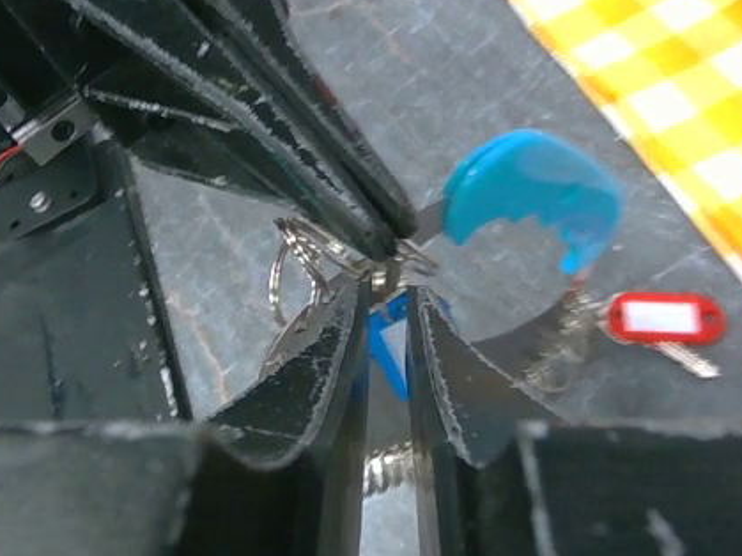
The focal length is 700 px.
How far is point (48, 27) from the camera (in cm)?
14.6
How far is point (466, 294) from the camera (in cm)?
33.2
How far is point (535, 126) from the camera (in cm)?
37.1
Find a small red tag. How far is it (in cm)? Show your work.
Pixel: (641, 317)
Edges: (606, 316), (725, 320)
Span in pixels = √((725 − 606)² + (320 − 316)²) = 119 px
Real span ≈ 5.0 cm
Depth = focal length × real span / span in pixels = 700 × 5.0 / 119 = 29.4 cm
